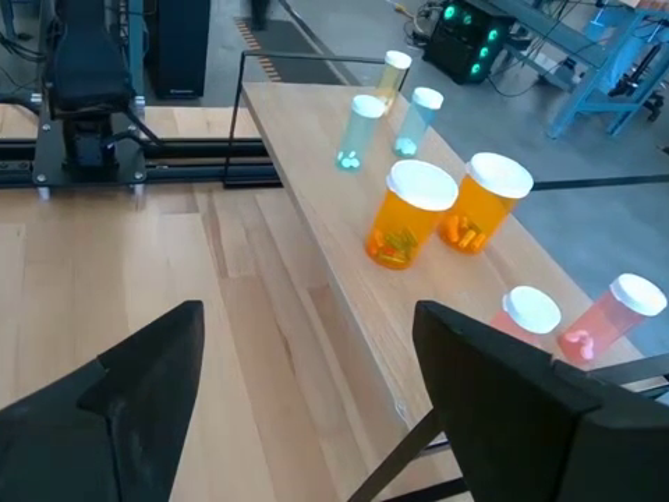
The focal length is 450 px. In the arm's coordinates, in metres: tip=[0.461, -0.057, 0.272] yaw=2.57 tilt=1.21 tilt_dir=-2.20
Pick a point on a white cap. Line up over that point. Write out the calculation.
White cap: at (637, 293)
Going straight down, the gripper lands: below the image
Error right in the image ~ 0.218 m
Error up in the image ~ 0.108 m
Image right, in the arm's axes = (cos(yaw), sin(yaw)) = (cos(2.57), sin(2.57)) = (-0.841, 0.541)
Image up, in the arm's axes = (-sin(yaw), cos(yaw)) = (-0.541, -0.841)
Move = error right * image right + error up * image up = 0.218 * (-0.841, 0.541) + 0.108 * (-0.541, -0.841) = (-0.242, 0.027) m
New position = tip + move = (0.461, -0.057) + (-0.242, 0.027) = (0.219, -0.030) m
Distance to move = sqrt((-0.242)**2 + 0.027**2) = 0.244 m
Lined up already (within 0.02 m)? 0.244 >= 0.02, so no
